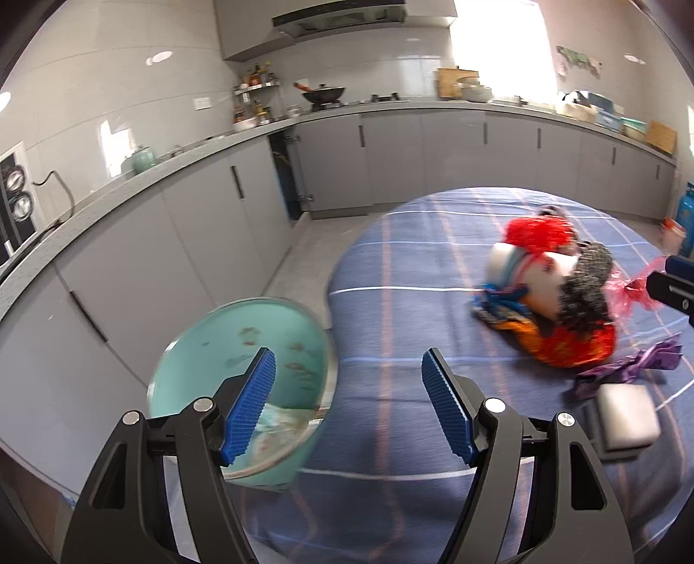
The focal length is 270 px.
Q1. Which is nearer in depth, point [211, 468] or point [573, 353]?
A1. Point [211, 468]

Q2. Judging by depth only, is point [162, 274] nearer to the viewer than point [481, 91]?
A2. Yes

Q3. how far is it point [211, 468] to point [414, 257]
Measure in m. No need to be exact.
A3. 0.30 metres

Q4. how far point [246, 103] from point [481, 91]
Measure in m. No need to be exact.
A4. 1.76 metres

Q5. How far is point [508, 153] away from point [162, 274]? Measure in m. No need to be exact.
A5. 1.97 metres

